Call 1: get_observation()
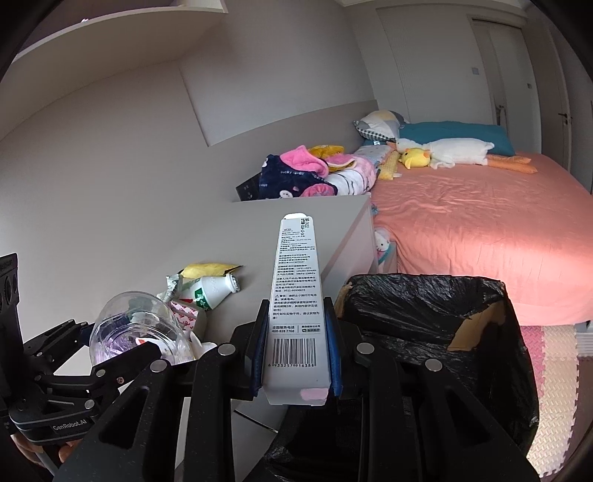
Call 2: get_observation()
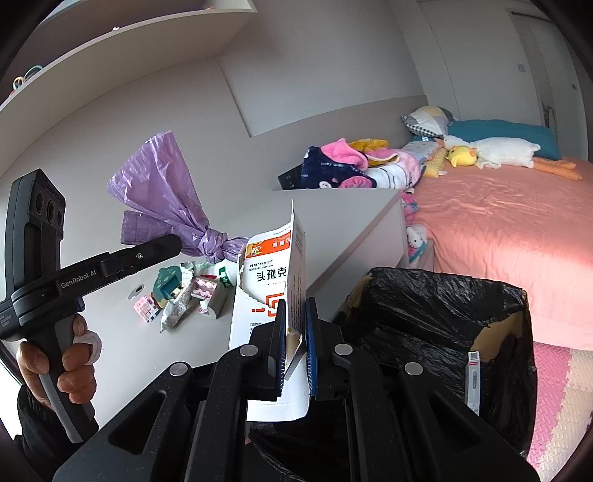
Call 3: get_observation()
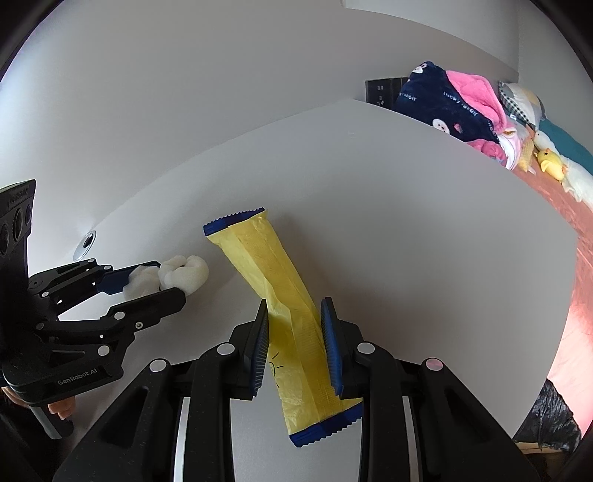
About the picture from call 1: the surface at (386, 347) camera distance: 44 cm
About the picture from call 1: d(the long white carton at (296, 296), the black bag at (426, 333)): 43 cm
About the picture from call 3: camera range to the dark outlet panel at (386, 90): 41 cm
